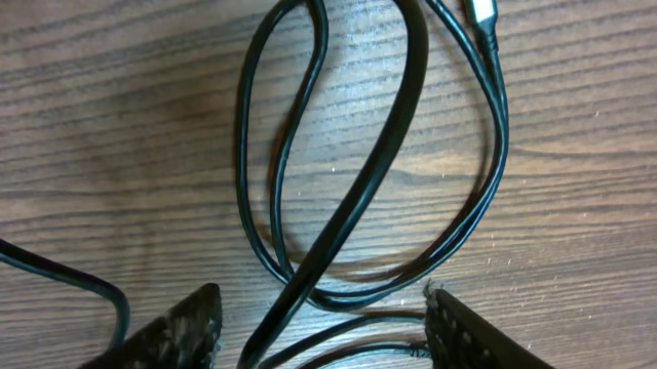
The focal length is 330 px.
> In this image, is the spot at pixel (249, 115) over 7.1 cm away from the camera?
yes
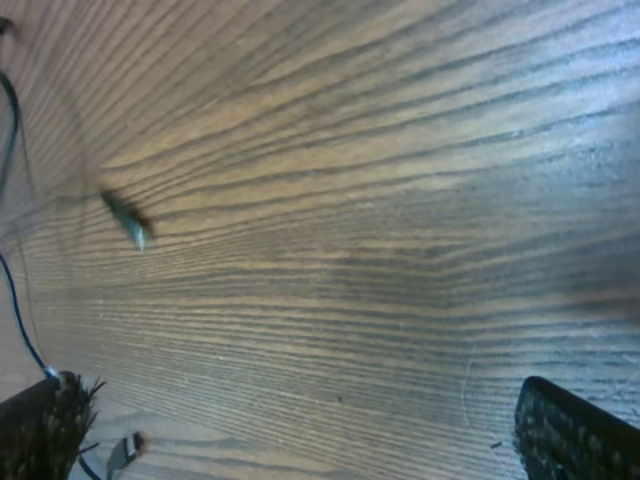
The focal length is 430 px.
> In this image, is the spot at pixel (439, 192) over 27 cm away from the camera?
no
